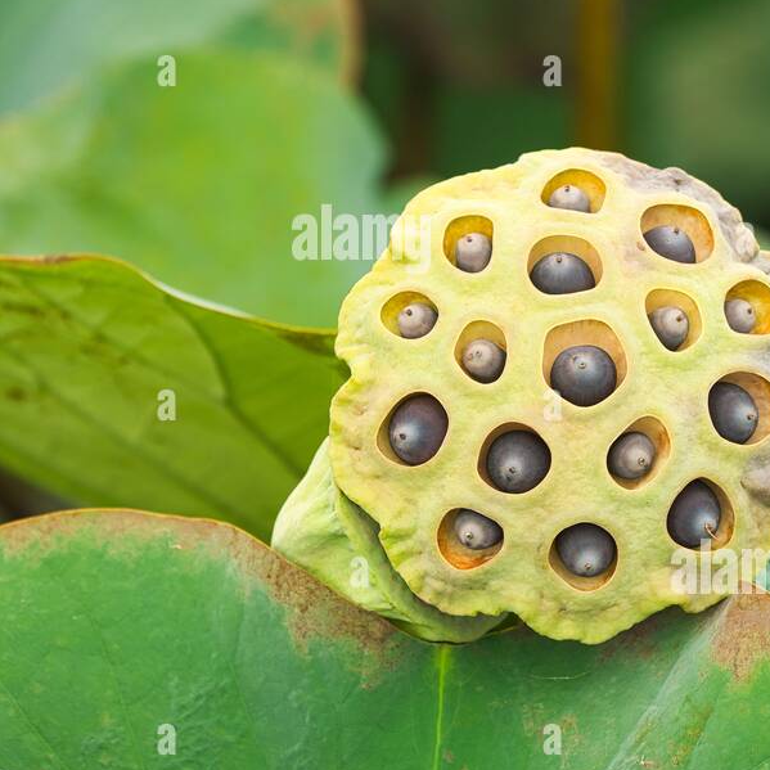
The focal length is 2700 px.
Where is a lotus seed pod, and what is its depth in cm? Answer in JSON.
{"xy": [568, 431], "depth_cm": 52.4}
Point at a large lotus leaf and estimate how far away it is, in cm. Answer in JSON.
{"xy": [355, 687], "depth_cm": 56.7}
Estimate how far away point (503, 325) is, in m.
0.53
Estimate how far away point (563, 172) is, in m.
0.55
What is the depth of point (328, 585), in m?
0.56
